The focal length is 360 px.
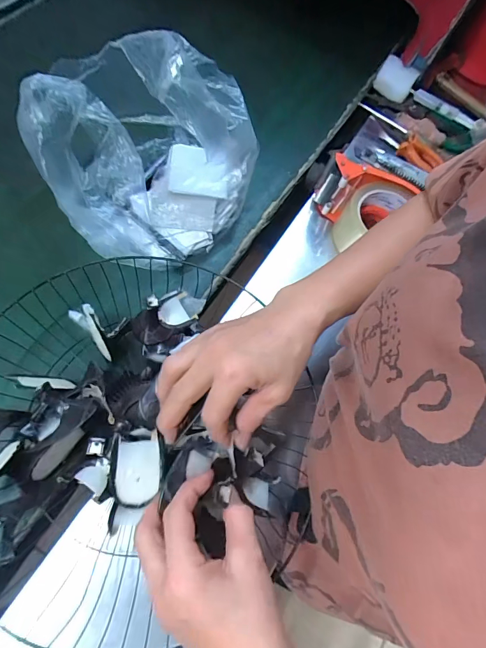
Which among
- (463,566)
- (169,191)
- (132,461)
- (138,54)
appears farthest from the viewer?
(169,191)

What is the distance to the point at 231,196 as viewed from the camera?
0.529m

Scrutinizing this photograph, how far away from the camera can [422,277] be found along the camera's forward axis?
207 millimetres

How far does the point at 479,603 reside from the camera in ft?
0.449

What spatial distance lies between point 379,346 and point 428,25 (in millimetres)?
669

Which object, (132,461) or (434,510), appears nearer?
(434,510)

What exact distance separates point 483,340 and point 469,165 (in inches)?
7.70

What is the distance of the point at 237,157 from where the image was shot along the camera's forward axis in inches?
19.46

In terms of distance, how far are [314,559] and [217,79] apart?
53.2cm

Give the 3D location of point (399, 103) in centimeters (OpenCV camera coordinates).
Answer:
(28.9, -40.7, 67.2)

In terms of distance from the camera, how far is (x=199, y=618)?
0.728 feet

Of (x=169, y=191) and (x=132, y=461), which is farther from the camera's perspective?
(x=169, y=191)

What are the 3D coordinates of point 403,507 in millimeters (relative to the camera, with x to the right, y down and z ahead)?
(76, 87, 172)

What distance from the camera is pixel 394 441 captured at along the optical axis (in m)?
0.186

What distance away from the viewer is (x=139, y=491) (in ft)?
1.098

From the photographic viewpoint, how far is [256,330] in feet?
0.941

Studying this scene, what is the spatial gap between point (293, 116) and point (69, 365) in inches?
23.43

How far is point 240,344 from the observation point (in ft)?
0.910

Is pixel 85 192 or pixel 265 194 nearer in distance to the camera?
pixel 85 192

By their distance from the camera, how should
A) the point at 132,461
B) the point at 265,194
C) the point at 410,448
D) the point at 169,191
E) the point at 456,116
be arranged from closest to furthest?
1. the point at 410,448
2. the point at 132,461
3. the point at 169,191
4. the point at 265,194
5. the point at 456,116

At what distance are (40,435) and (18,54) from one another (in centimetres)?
61.3

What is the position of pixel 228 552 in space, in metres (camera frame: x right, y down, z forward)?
(-0.010, 0.159, 0.253)

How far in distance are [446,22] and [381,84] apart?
0.128 m
